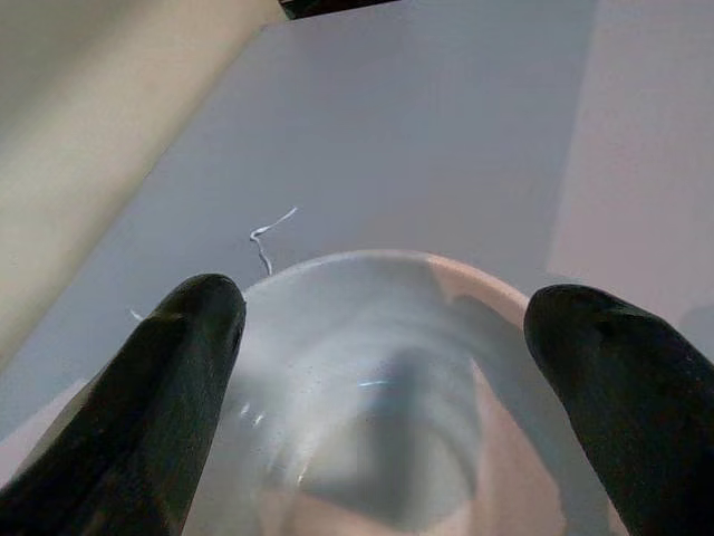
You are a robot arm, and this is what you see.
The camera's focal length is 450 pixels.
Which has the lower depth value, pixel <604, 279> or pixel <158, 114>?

pixel <604, 279>

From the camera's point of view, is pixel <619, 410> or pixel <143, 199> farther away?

pixel <143, 199>

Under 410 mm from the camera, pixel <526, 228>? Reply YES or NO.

YES

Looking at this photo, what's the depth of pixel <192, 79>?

429 mm

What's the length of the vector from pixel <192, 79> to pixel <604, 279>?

402 mm

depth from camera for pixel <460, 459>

141 mm

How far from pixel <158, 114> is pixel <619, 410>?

426 mm

